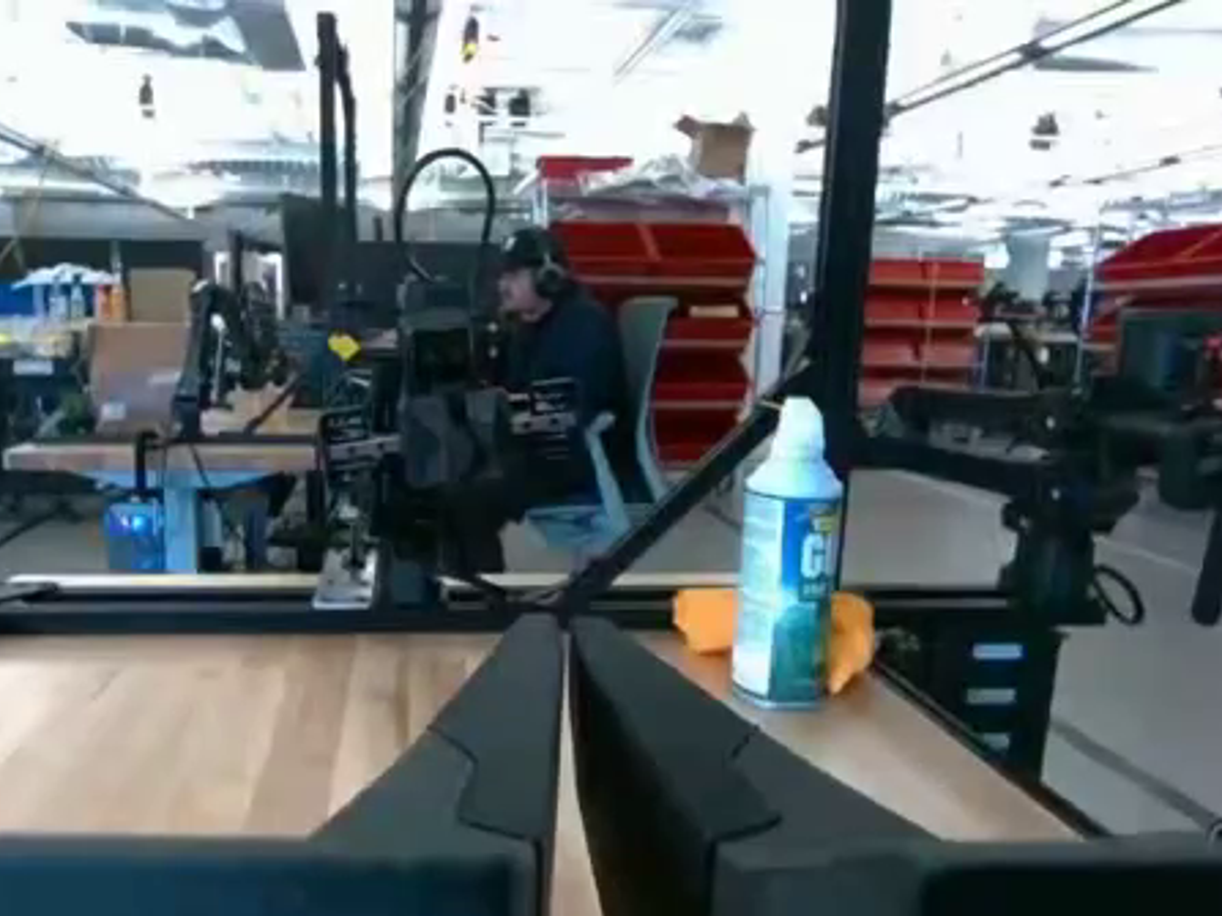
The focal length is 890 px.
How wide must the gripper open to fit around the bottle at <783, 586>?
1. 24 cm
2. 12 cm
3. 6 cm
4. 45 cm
3
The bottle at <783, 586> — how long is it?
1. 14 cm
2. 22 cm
2
